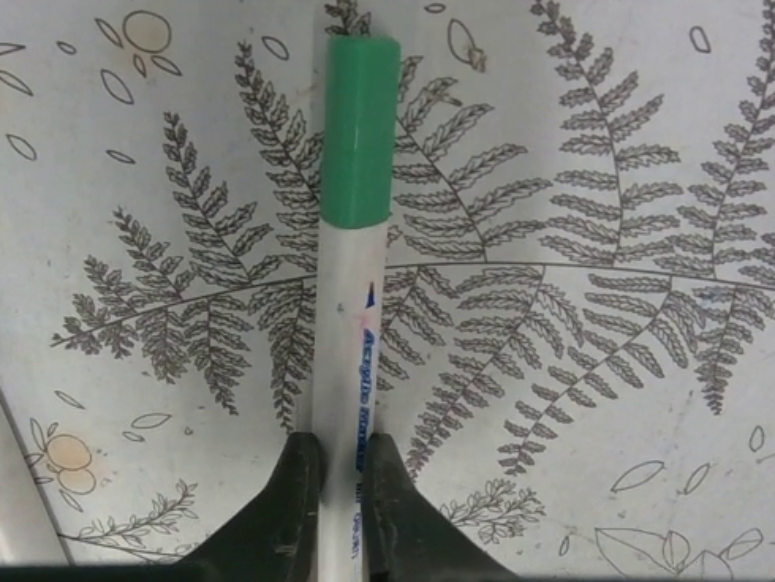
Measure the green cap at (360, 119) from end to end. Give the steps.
True size ≈ 3.0 cm
Opposite edges: (354, 229), (365, 36)
Size in pixels = √((365 - 354)² + (229 - 36)²) = 193 px
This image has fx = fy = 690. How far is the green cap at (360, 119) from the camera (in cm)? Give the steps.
Distance from the camera = focal length × true size / size in pixels = 690 × 3.0 / 193 = 10.7 cm
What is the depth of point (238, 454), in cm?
15.4
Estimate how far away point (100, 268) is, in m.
0.14
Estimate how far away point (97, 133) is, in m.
0.12
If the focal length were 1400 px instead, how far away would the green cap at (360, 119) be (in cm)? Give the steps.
Distance from the camera = focal length × true size / size in pixels = 1400 × 3.0 / 193 = 21.8 cm
